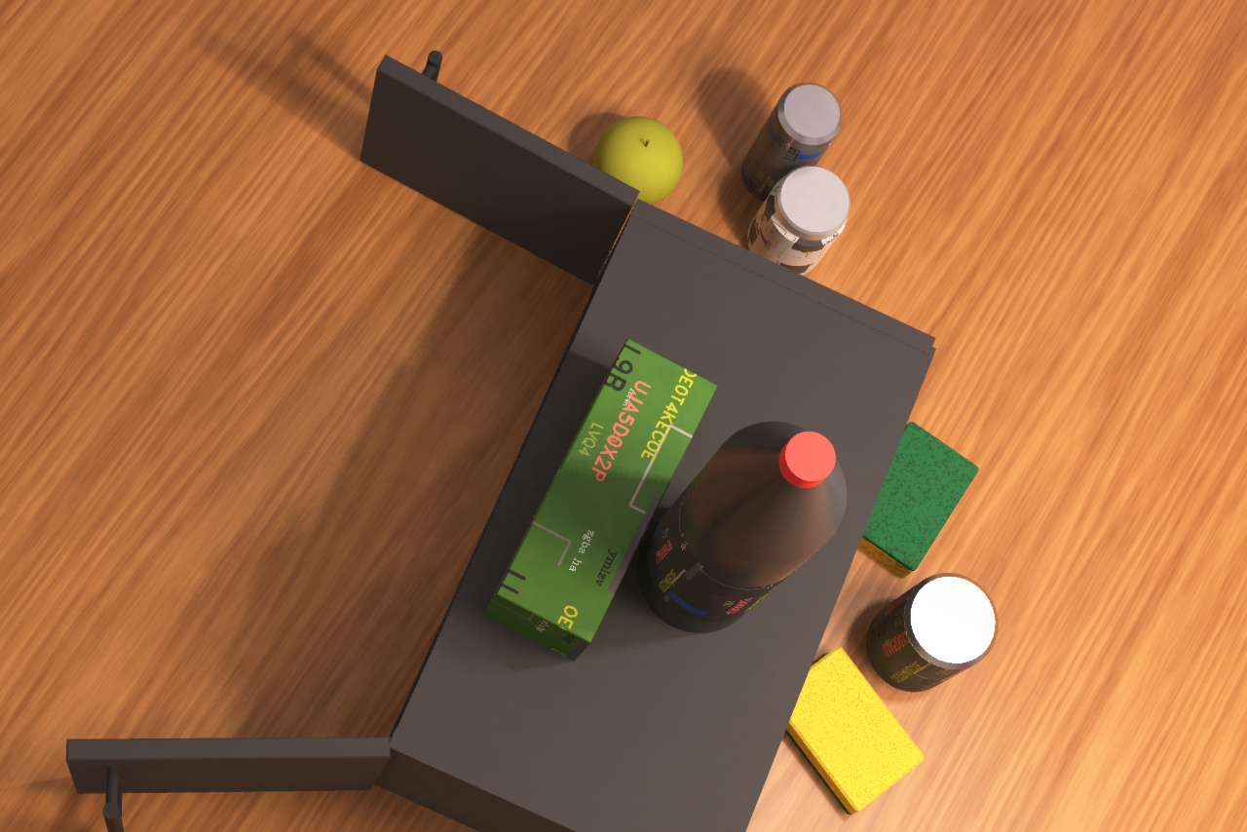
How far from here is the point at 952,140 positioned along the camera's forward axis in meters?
1.969

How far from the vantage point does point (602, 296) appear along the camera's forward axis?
1.678m

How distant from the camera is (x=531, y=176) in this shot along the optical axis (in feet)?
5.703

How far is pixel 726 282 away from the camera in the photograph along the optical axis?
169.9 centimetres

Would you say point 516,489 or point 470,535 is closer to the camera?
point 516,489

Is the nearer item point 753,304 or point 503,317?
point 753,304

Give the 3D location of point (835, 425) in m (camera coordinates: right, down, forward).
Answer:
(0.155, 0.007, 1.683)

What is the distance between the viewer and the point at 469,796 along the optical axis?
5.275 ft

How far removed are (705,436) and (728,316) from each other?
9.5cm

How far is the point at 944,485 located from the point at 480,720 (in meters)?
0.468

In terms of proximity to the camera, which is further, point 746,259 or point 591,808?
point 746,259

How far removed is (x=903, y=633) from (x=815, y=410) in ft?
0.616

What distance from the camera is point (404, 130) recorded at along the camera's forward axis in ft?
5.805

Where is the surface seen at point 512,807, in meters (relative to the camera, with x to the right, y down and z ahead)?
(-0.076, 0.268, 1.576)

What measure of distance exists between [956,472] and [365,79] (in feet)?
1.893

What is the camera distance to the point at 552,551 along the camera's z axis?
60.83 inches

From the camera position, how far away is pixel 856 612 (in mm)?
1834
